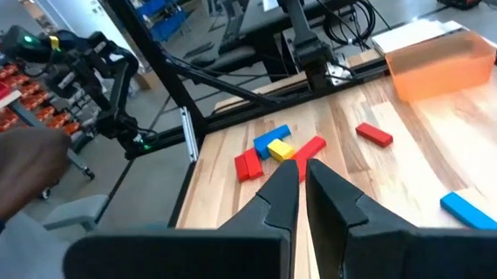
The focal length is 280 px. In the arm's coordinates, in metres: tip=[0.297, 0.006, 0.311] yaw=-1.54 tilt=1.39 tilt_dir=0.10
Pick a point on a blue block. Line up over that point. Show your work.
Blue block: at (455, 204)
Where the gripper would land: below the picture
Gap right in the picture ≈ 0.141 m
Gap up in the picture ≈ 0.186 m
Picture right, in the arm's axes = (cos(yaw), sin(yaw)) = (cos(-1.54), sin(-1.54)) = (0.031, -1.000)
Picture up, in the arm's axes = (-sin(yaw), cos(yaw)) = (1.000, 0.031)
Move = gap right × picture right + gap up × picture up = 0.141 × (0.031, -1.000) + 0.186 × (1.000, 0.031) = (0.190, -0.135) m
Goal = tip + move = (0.297, 0.006) + (0.190, -0.135) = (0.487, -0.129) m
Distance to move = √(0.190² + (-0.135)²) = 0.233 m
Already lined up (within 0.02 m)? 0.233 ≥ 0.02, so no
